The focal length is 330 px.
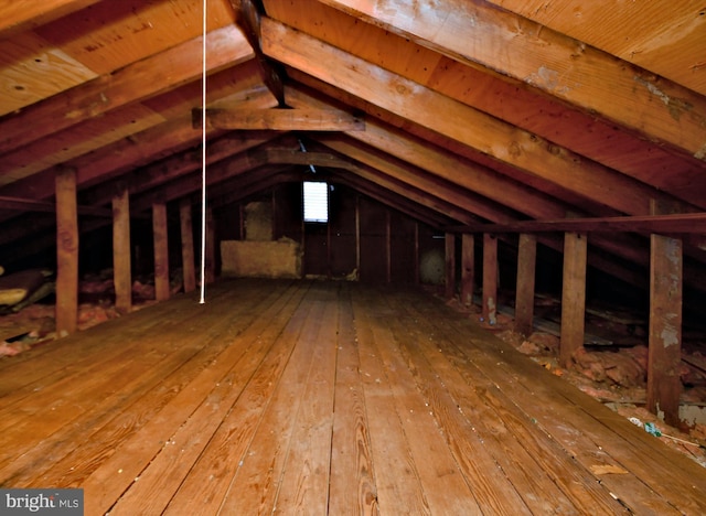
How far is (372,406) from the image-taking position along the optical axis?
167cm

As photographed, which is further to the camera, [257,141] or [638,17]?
[257,141]

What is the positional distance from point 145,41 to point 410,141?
208 centimetres

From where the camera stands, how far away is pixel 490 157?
2248mm

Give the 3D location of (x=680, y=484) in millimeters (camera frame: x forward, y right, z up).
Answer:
(1149, 1133, -785)

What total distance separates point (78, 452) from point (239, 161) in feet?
13.4

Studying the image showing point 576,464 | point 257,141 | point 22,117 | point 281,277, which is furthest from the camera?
point 281,277

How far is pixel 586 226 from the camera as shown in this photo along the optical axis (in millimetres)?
2426

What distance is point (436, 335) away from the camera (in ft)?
9.79

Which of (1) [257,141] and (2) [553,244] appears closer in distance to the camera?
(2) [553,244]

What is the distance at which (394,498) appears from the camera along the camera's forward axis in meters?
1.07

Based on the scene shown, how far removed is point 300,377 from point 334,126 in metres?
2.30

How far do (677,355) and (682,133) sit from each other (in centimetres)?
162

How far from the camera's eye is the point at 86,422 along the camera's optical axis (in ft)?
4.82

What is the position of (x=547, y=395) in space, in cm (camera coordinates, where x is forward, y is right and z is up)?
(183, 107, -76)

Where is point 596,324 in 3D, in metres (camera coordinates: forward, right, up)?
(4.41, 3.23, -0.89)

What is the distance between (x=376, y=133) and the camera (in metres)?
3.12

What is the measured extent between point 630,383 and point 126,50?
4491mm

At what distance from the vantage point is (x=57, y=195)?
10.1ft

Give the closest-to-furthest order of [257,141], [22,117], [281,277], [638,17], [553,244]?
[638,17], [22,117], [553,244], [257,141], [281,277]

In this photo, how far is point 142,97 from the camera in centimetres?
226

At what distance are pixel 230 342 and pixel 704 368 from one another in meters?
4.17
